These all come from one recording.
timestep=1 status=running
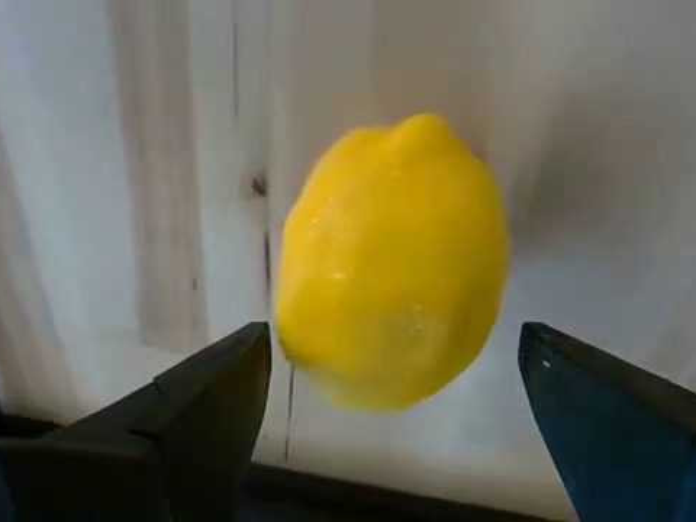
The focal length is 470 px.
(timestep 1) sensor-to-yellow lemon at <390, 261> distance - 3.4 inches
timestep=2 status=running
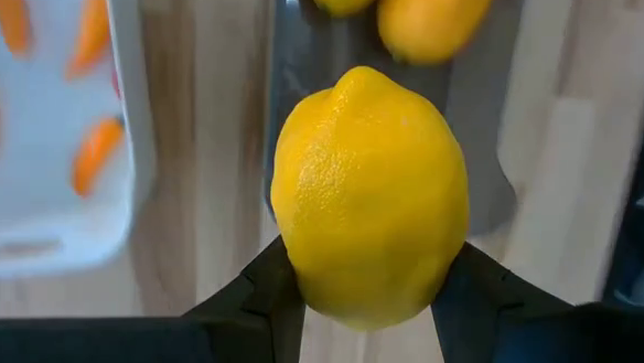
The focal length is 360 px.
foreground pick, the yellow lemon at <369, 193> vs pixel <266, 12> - the yellow lemon at <369, 193>
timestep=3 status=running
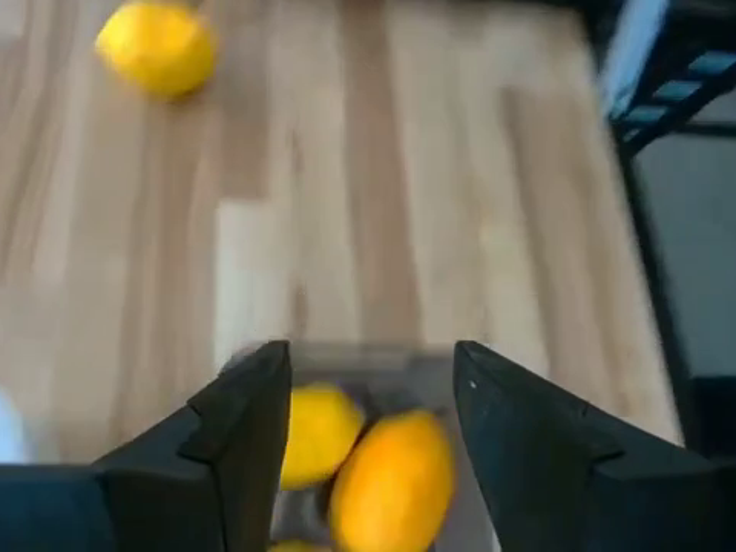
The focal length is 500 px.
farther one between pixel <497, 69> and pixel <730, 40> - pixel <730, 40>
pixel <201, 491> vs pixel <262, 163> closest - pixel <201, 491>
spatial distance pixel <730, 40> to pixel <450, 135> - 13.6 inches
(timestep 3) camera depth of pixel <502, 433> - 3.3 inches
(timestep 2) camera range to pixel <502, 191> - 11.3 inches
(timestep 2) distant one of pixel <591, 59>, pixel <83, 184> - pixel <591, 59>
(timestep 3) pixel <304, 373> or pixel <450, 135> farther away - pixel <450, 135>
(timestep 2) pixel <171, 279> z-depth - 10.1 inches
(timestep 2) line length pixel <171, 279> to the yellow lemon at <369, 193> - 8.9 inches
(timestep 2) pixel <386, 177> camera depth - 2.9 inches
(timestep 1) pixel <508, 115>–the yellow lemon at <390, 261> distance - 2.1 inches
